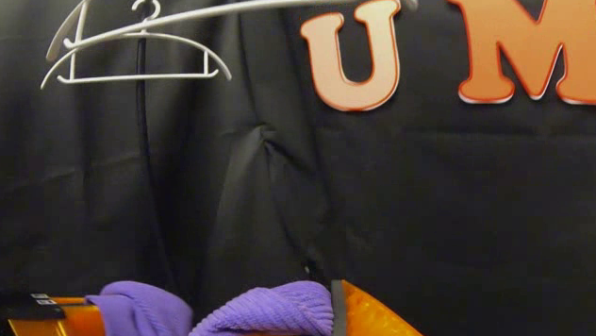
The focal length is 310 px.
i need the depth for point 357,132
Reply in plain English.
Answer:
The distance between the lens and point 357,132 is 810 mm.
Next: point 433,241 or point 192,249, which is closer to the camera? Reply in plain English.
Answer:
Measured from the camera, the closer of point 433,241 and point 192,249 is point 433,241.
What's the as-the-crow-flies distance from point 433,241 to point 285,225? Reply in plain English.
Answer:
The vector from point 433,241 to point 285,225 has a length of 573 mm.
Checking: how far is point 350,90 from my camera right now? Reply in plain English.
Answer:
From the lens, point 350,90 is about 791 mm away.
Give an estimate of the distance between point 352,99 and point 178,157. Reply in plain English.
Answer:
The direct distance between point 352,99 and point 178,157 works out to 556 mm.
Estimate the distance between the camera and point 352,99. Reply in plain English.
Answer:
Point 352,99 lies at roughly 795 mm from the camera.
What depth does the camera see point 285,225 at? Reply in plain English.
Answer:
Point 285,225 is at a depth of 1131 mm.
Distance of point 178,157 from the lens? Reply in plain English.
Answer:
From the lens, point 178,157 is about 893 mm away.
